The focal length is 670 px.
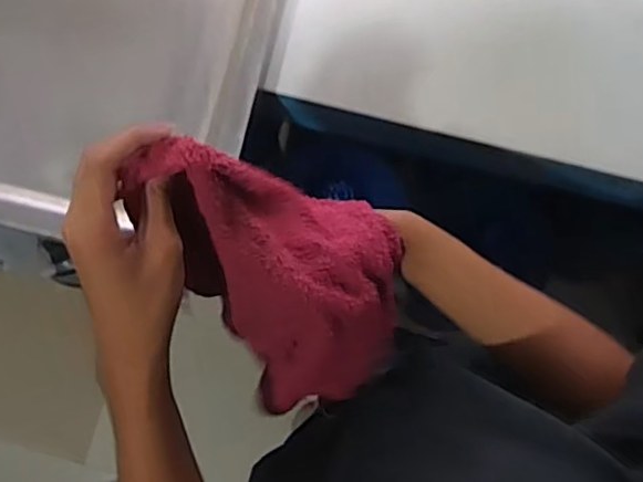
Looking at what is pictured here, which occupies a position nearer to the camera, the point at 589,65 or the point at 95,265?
the point at 95,265

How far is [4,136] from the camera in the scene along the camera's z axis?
2.237 feet

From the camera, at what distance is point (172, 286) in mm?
394

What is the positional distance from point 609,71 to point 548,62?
7.0cm

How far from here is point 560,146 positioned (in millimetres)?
864

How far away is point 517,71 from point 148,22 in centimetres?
45.3

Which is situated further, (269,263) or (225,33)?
(225,33)

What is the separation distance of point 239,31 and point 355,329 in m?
0.35

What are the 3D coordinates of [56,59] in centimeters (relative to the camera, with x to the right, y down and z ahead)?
(-28.2, -19.4, 70.6)

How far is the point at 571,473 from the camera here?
30.4 cm

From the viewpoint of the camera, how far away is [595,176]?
715 mm

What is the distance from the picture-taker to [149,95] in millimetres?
675

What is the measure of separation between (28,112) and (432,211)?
67.5 centimetres

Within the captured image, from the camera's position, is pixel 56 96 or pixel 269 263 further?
pixel 56 96

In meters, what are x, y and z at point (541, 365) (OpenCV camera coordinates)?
(0.165, 0.093, 0.503)

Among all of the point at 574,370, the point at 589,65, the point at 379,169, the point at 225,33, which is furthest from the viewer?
the point at 379,169

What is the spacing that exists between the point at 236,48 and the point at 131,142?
0.34 metres

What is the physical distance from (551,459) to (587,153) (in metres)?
0.61

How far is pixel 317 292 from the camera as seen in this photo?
1.474ft

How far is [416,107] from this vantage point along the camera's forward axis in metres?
0.71

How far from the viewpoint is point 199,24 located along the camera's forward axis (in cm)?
68.5

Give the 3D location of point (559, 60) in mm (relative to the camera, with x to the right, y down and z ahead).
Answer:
(290, -220, 818)

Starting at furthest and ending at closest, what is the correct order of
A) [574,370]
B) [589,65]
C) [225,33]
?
[589,65], [225,33], [574,370]
